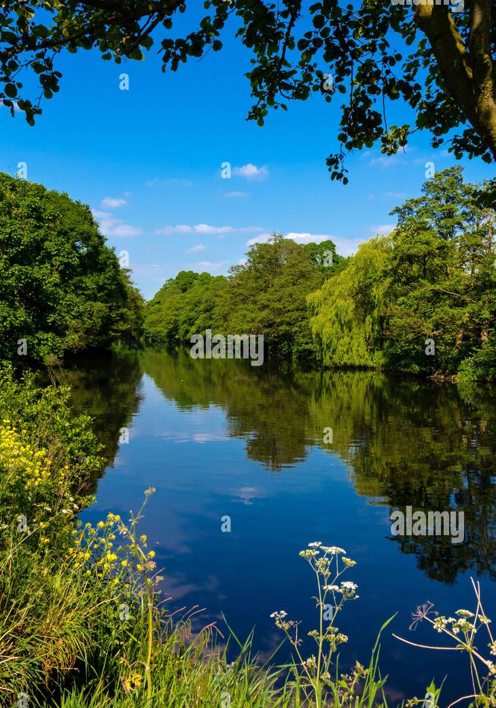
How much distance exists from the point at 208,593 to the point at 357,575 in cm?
285

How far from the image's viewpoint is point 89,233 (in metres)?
54.8

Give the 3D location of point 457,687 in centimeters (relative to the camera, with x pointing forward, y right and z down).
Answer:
(653, 265, 423)

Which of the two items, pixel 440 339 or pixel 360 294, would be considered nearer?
pixel 440 339

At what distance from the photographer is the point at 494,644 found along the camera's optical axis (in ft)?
10.3

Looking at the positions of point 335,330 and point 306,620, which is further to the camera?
point 335,330

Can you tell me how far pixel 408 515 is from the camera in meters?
12.8

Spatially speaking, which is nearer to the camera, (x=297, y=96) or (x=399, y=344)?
(x=297, y=96)

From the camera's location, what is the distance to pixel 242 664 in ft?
21.5

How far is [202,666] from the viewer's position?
4.54 meters

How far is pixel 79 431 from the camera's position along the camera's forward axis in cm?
1336

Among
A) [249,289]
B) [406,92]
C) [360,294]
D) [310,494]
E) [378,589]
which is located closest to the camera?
[406,92]

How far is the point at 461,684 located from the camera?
665cm

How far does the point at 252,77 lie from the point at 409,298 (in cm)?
3481

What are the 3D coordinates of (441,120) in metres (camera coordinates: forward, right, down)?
(6.85, 2.44, -2.93)

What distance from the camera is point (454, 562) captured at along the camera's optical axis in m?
10.2

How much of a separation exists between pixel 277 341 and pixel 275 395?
112ft

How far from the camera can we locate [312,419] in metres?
25.3

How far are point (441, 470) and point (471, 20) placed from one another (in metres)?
14.7

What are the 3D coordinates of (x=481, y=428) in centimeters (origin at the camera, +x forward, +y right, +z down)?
(2201, 969, 314)

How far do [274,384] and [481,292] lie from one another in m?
16.0

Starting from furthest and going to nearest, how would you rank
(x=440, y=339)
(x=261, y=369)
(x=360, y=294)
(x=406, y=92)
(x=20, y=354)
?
(x=261, y=369) → (x=360, y=294) → (x=440, y=339) → (x=20, y=354) → (x=406, y=92)

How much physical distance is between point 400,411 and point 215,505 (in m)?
16.1
